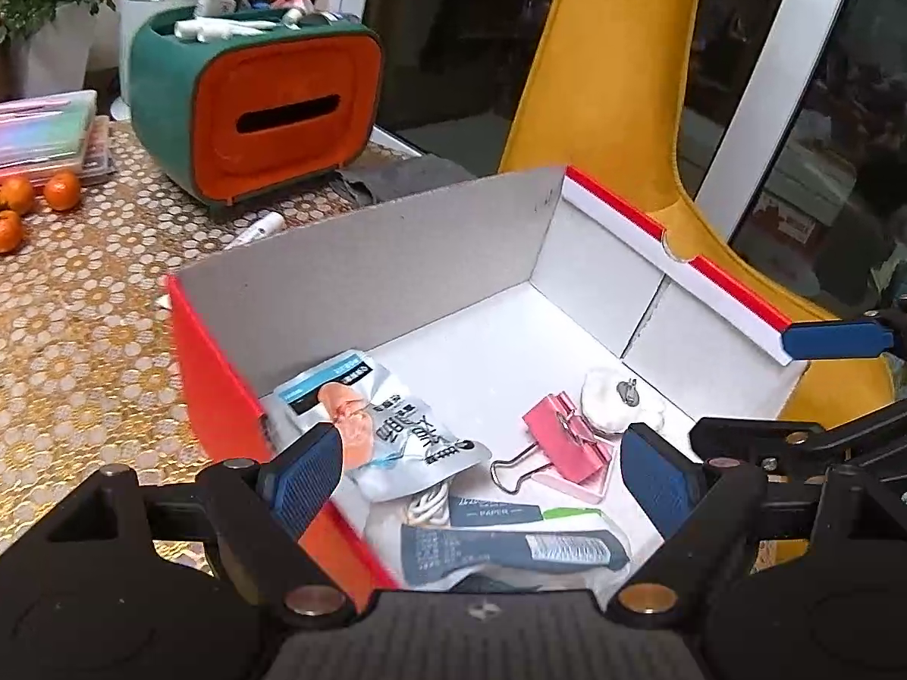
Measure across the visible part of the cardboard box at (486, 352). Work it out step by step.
Physical size ≈ 16.1 cm
Opposite edges: (482, 180), (489, 446)
Apparent size = sqrt((489 - 482)^2 + (446 - 180)^2) = 266 px
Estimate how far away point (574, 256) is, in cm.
41.6
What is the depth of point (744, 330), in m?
0.328
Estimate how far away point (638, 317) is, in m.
0.390
